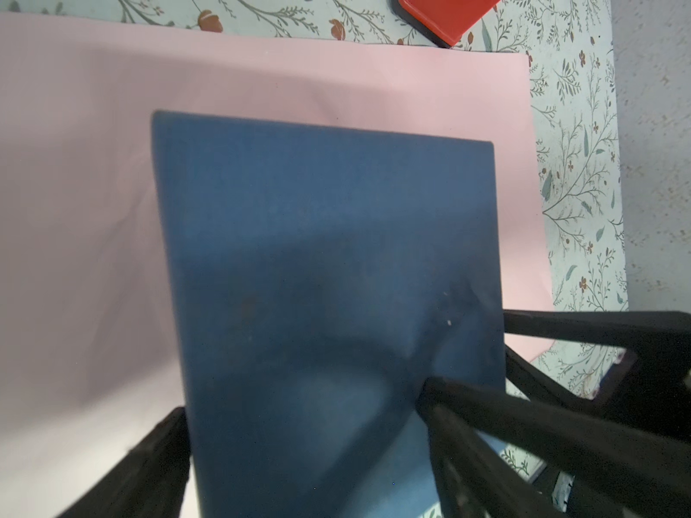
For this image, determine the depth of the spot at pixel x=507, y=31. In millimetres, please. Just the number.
283

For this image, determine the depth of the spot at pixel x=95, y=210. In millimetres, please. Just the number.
109

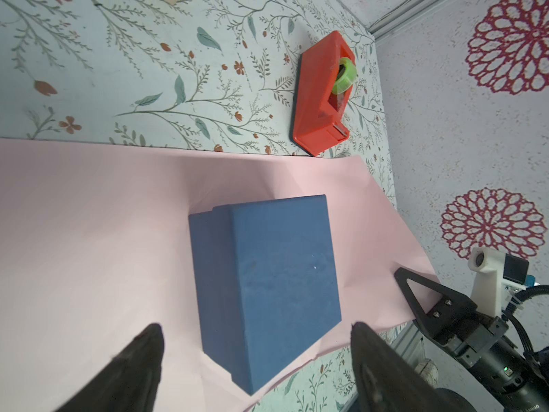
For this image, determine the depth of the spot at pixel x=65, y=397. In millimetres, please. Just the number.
148

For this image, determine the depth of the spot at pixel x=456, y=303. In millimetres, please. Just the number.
308

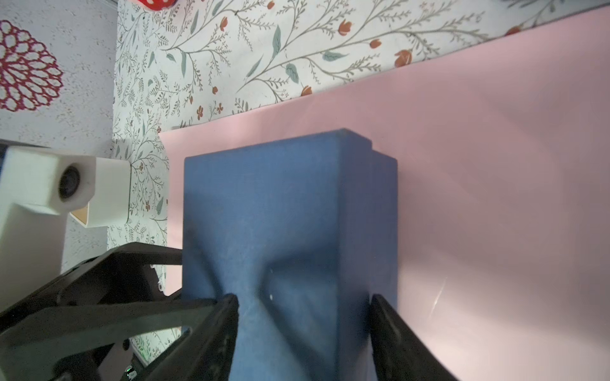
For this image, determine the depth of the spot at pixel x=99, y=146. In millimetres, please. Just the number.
551

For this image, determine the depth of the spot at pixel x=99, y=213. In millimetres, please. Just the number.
397

